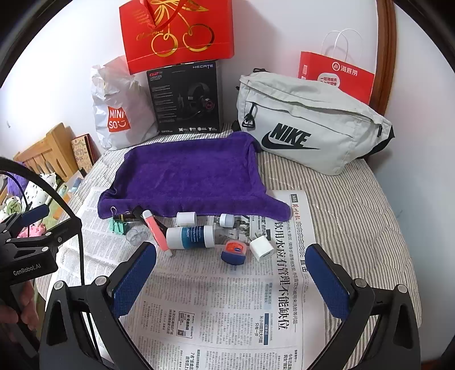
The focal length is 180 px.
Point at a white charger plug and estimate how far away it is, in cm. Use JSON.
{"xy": [262, 248], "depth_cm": 24.7}
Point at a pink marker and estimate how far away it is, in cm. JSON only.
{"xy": [156, 230], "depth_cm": 26.7}
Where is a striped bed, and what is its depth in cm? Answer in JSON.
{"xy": [355, 205], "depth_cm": 32.2}
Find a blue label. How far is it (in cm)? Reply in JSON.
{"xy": [190, 238], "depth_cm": 25.4}
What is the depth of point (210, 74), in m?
0.39
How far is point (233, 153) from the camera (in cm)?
43.3
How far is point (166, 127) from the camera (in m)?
0.52
